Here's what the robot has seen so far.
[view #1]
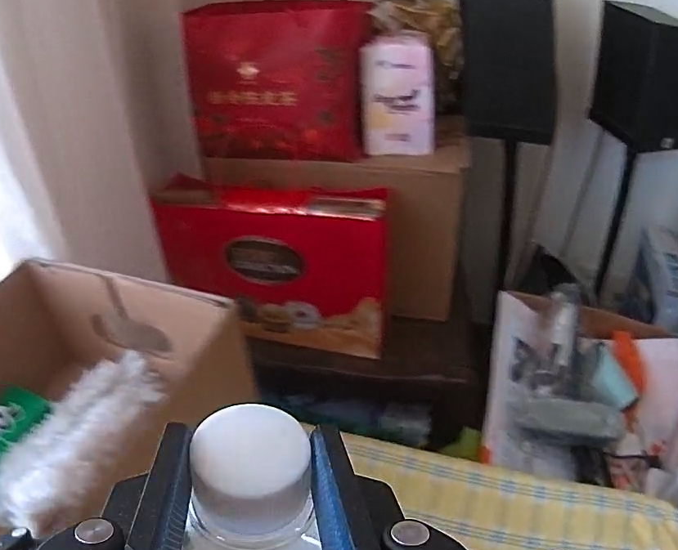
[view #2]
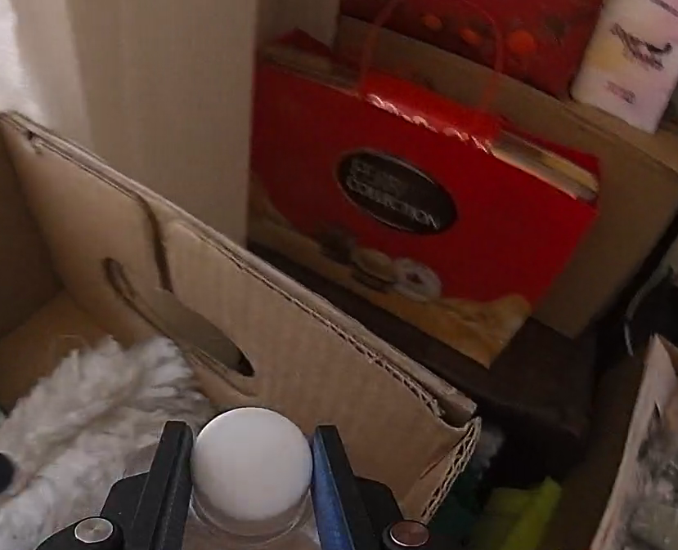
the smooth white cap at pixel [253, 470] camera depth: 10.3 centimetres
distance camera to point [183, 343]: 22.5 centimetres
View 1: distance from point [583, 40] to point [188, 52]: 68.6 centimetres
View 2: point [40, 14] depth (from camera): 15.4 centimetres
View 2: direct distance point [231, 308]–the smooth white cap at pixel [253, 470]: 7.6 centimetres
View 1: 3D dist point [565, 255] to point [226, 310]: 89.1 centimetres
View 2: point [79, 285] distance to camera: 26.1 centimetres
